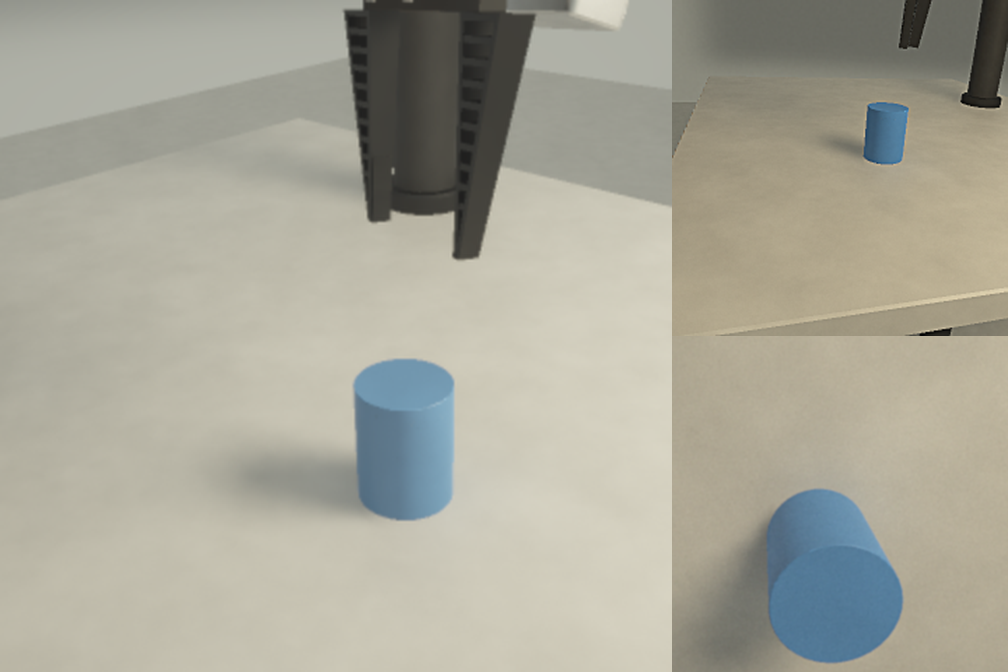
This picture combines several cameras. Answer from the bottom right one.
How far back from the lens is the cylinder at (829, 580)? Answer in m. 0.186m
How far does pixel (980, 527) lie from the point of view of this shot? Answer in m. 0.268m
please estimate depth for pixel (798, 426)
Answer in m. 0.235m
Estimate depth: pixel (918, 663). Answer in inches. 11.5in
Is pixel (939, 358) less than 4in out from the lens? No
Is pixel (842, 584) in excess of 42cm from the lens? No
